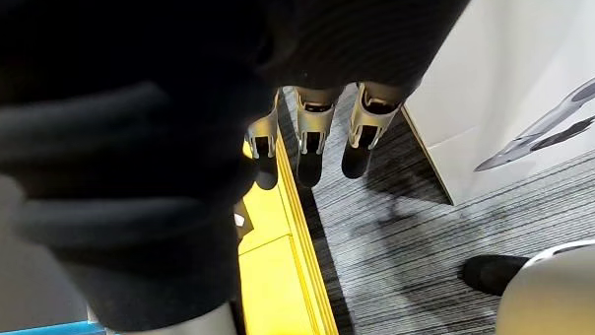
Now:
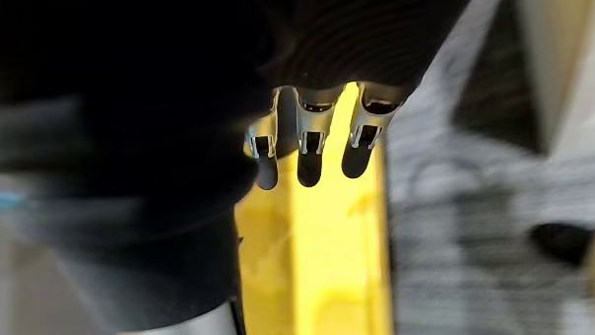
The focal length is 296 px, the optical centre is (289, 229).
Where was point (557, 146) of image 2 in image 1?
[454, 196]
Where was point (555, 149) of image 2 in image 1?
[453, 198]
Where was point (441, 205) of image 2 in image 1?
[378, 260]
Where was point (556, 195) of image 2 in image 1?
[468, 235]
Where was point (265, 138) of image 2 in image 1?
on the gripper
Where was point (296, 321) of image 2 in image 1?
out of view
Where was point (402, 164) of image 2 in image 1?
[335, 228]
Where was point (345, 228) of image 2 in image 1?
[288, 307]
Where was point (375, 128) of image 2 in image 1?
on the gripper
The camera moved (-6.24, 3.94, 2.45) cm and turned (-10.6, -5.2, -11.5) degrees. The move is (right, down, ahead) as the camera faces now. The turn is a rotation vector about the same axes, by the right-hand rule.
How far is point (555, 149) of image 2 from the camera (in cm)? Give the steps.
Same point in image 1: (453, 198)
Lens distortion: small
Without the rotation = (453, 198) rotated by (10.6, 5.2, 11.5) degrees = (504, 178)
Shift in x = 504 - 555 = -51 px
Pixels from centre = 504 - 289 = 215 px
Depth = (focal length * move right - pixels from centre * move ahead) / shift = (296 * (-6.24) - 215 * 2.45) / (-51) = (-1847.04 - 526.75) / (-51) = -2373.79 / (-51) = 46.5 cm
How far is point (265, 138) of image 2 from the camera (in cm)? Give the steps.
Same point in image 1: it moves with the camera, so can't triangulate
Depth by eye ~ 14.8 cm
